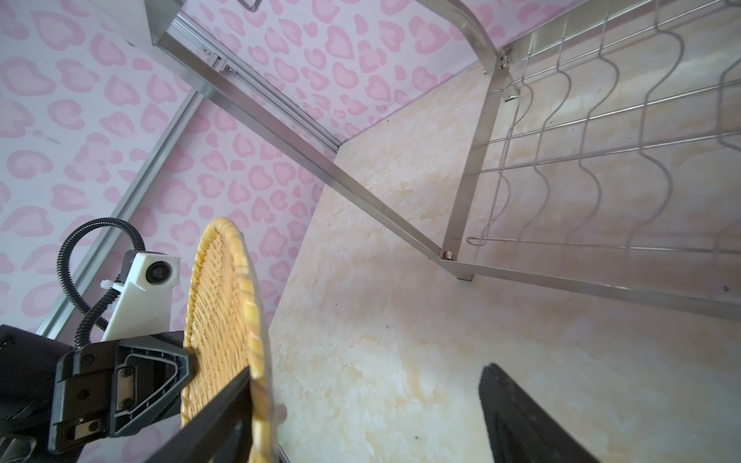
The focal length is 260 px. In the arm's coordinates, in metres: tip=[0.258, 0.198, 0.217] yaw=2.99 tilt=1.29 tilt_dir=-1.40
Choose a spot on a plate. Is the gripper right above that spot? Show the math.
Plate: pixel (219, 305)
Spot straight below the gripper: (565, 424)
Gap right in the picture ≈ -0.111 m
Gap up in the picture ≈ 0.052 m
Picture right, in the arm's axes = (cos(yaw), sin(yaw)) = (cos(2.99), sin(2.99)) = (-0.989, 0.151)
Picture up, in the arm's axes = (-sin(yaw), cos(yaw)) = (-0.151, -0.989)
Move = gap right · picture right + gap up · picture up = -0.111 · (-0.989, 0.151) + 0.052 · (-0.151, -0.989) = (0.102, -0.068) m
Goal = tip + move = (0.258, 0.198) + (0.102, -0.068) = (0.360, 0.130) m
Distance to move = √(0.102² + (-0.068)²) = 0.123 m
Lined up (within 0.02 m)? 0.123 ≥ 0.02, so no
